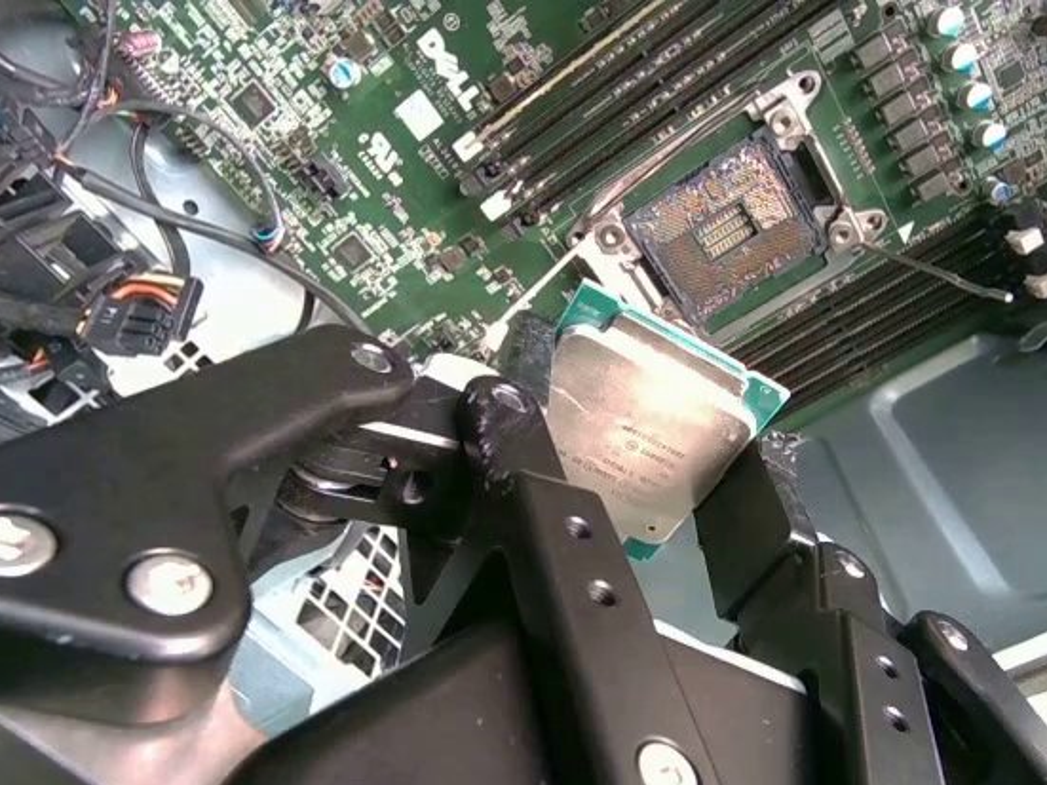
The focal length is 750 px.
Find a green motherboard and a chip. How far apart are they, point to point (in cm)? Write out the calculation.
Green motherboard: at (472, 156), depth ≈ 26.2 cm
Chip: at (730, 227), depth ≈ 27.6 cm
Difference across the image ≈ 9.5 cm
Depth difference = 27.6 - 26.2 = 1.4 cm
Total distance = sqrt(difference across the image^2 + depth difference^2) = sqrt(9.5^2 + 1.4^2) = 9.6 cm
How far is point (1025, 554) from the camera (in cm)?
21.8
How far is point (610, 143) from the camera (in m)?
0.262
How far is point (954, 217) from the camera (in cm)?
27.5
